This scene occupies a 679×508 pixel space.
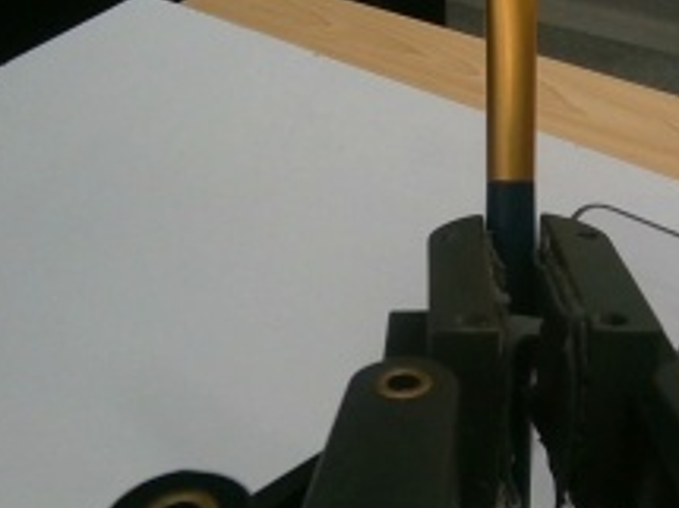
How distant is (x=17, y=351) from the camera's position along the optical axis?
33.4cm

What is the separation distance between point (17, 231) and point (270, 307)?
0.158m

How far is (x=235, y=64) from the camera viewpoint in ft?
1.562

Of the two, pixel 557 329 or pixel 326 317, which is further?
pixel 326 317

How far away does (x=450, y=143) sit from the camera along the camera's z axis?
381mm

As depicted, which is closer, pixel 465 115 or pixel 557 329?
pixel 557 329

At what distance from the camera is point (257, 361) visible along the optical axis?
0.994ft

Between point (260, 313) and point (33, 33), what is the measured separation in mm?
939

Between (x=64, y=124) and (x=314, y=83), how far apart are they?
0.157 m

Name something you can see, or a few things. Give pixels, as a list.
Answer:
- paintbrush (510, 89)

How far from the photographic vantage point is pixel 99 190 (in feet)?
1.327

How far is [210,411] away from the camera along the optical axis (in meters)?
0.290

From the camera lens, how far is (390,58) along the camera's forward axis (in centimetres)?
49.0

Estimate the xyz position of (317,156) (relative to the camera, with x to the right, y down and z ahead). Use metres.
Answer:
(-0.011, -0.055, 0.394)

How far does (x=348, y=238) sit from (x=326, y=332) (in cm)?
5.8

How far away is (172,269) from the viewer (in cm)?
35.1

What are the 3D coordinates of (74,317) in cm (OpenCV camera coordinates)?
(-12.2, 2.9, 34.2)

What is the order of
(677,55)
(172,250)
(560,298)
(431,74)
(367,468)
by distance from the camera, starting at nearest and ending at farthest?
(367,468)
(560,298)
(172,250)
(431,74)
(677,55)
